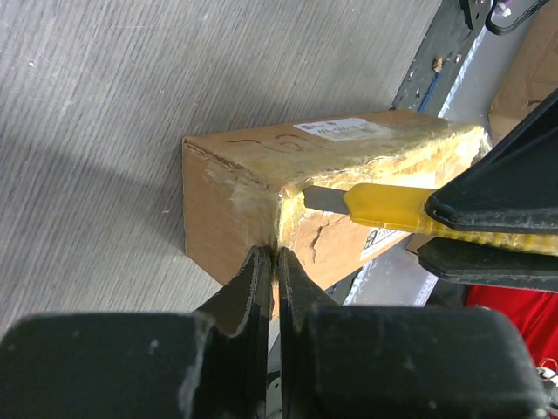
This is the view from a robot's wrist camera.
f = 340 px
Query: Checking: how far is the yellow knife located at (388,207) from my camera right now?
Result: About 114 mm
Query: What's the depth to pixel (91,204)?
Result: About 150 mm
Query: Can you tell if pixel (411,180) is closer to the camera than pixel (350,154)? (Y/N)
Result: N
